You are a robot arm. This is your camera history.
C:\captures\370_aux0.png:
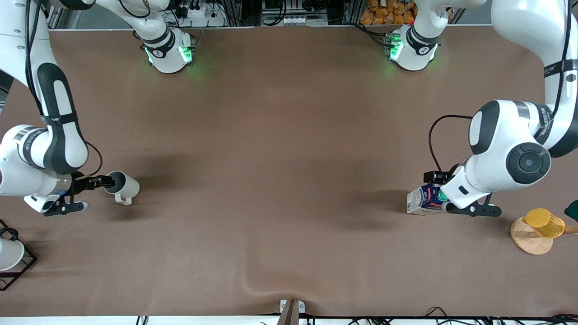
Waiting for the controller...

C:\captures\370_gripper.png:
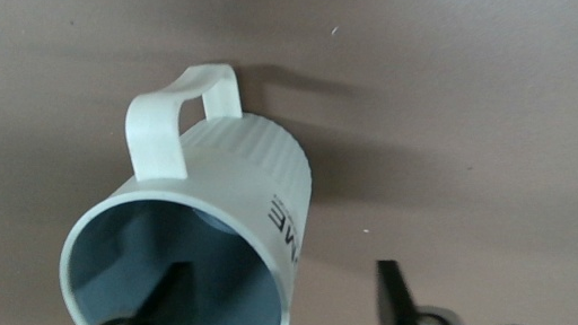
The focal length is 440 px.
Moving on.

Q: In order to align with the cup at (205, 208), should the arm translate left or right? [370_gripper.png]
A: Left
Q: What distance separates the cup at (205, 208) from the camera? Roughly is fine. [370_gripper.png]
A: Roughly 134mm
